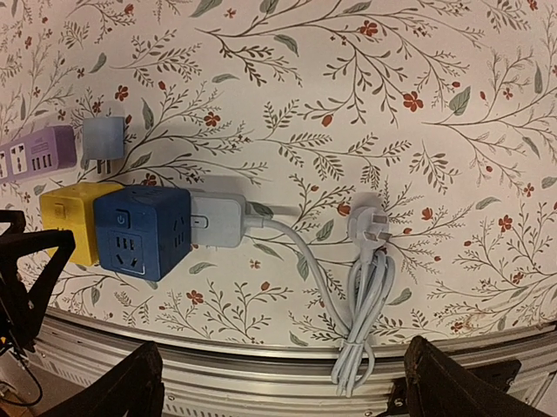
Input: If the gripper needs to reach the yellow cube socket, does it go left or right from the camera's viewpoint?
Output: Left
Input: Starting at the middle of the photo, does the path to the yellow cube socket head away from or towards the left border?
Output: Towards
